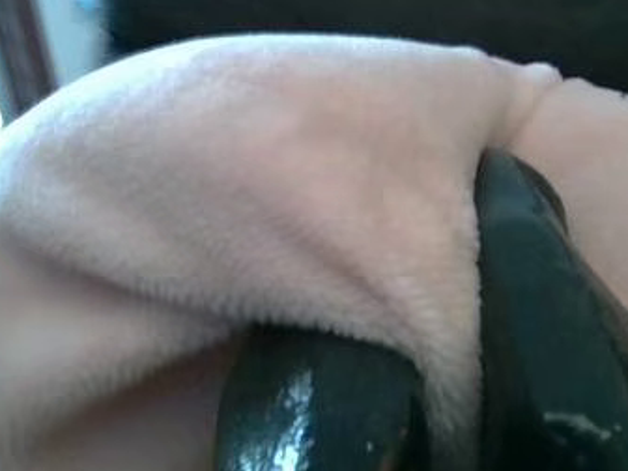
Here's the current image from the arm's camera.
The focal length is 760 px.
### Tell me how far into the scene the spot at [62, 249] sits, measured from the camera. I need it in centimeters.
6.6

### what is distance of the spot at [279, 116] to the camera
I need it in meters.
0.065

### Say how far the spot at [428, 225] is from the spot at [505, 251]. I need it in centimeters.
0.7

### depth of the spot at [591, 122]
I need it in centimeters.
9.9

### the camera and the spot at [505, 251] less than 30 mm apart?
no

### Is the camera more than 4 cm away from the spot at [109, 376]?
yes

